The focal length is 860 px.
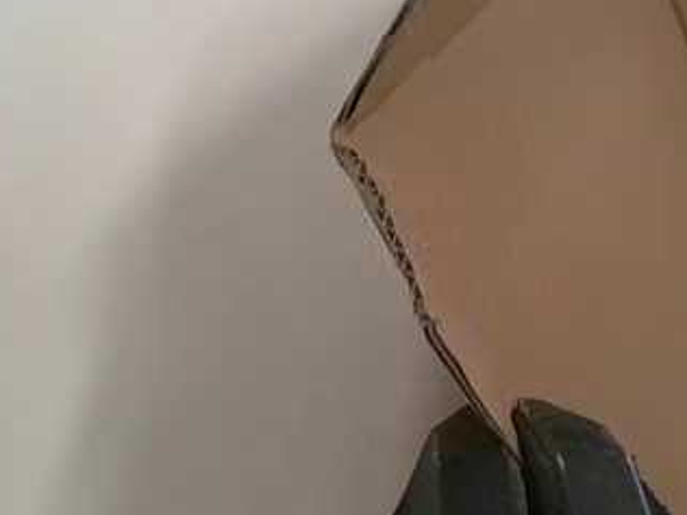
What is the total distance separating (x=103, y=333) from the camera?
0.483 ft

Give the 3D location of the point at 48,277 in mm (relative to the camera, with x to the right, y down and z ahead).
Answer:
(-49, 4, 149)

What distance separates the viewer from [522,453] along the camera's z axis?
0.256 feet

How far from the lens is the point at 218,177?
0.183 m

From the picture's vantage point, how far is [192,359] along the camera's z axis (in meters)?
0.152

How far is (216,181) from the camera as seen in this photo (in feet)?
0.597

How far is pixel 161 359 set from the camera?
150mm

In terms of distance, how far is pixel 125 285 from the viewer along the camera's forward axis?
15.5 centimetres

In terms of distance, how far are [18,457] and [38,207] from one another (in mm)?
48

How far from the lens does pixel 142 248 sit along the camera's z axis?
0.162 m

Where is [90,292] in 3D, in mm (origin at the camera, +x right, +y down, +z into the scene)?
(-43, 6, 151)

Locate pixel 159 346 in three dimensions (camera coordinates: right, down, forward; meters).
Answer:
(-0.031, 0.016, 0.151)

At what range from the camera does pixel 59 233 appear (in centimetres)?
15.5
